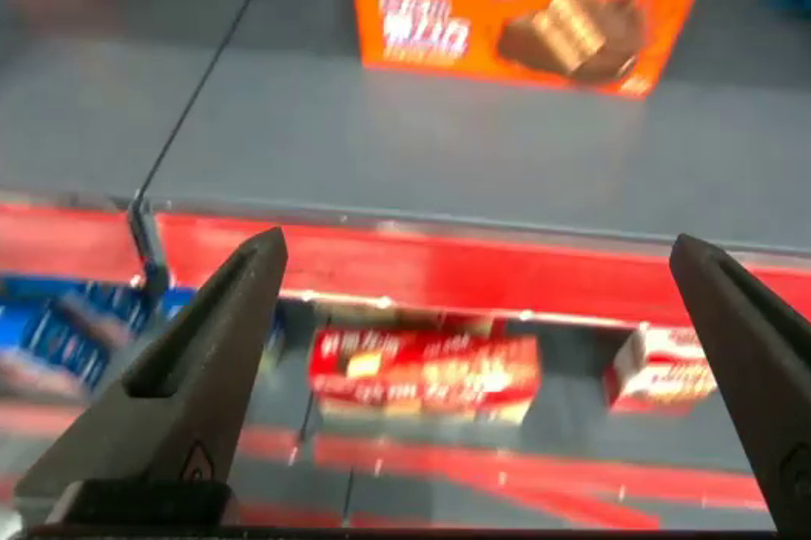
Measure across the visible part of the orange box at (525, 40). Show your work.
Physical size ~ 17.2 cm
Opposite edges: (361, 40), (674, 40)
Apparent size = 674 - 361 = 313 px
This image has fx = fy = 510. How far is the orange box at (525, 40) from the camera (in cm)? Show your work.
Depth = focal length * physical size / apparent size = 510 * 17.2 / 313 = 28.0 cm
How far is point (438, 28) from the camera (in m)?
0.280
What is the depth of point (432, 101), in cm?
29.0
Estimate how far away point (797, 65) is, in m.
0.319
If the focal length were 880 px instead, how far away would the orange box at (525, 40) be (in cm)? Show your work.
Depth = focal length * physical size / apparent size = 880 * 17.2 / 313 = 48.4 cm
